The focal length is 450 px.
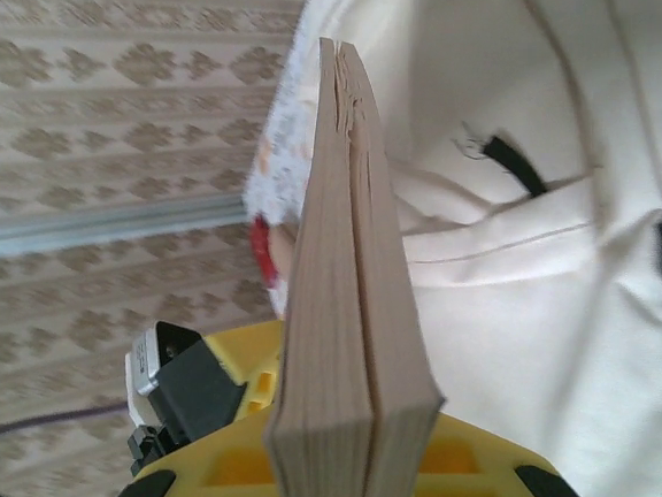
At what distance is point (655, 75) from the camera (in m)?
0.168

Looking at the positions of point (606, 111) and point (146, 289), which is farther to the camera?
point (146, 289)

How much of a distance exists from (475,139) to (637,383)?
0.148 metres

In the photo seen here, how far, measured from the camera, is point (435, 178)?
0.946 feet

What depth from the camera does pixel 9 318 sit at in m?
0.707

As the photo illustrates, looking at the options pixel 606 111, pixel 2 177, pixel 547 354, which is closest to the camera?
pixel 606 111

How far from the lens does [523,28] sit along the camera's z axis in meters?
0.216

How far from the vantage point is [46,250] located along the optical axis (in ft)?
2.508

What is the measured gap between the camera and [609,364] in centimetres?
20.0

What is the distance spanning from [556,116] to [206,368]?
202mm

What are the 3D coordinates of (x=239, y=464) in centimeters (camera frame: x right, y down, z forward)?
(-1.5, 3.4, 7.1)

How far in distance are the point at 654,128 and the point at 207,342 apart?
0.212 m

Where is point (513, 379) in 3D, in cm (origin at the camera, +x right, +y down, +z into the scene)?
(10.6, 7.6, 25.9)

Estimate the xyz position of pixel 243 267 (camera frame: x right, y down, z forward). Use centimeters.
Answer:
(-17.0, 3.7, 87.3)

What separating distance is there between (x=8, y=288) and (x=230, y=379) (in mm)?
706

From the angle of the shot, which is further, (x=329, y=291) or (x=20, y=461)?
(x=20, y=461)

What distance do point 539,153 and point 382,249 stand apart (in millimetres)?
187

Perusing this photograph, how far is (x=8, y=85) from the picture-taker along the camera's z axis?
500mm

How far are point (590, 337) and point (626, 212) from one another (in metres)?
0.062

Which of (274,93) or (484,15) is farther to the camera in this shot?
(274,93)

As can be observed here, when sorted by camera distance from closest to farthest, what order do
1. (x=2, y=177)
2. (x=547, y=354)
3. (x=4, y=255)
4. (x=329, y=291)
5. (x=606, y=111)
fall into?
(x=329, y=291) < (x=606, y=111) < (x=547, y=354) < (x=2, y=177) < (x=4, y=255)

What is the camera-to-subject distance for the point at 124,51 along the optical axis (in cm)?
50.6

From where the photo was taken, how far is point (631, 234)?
185 mm
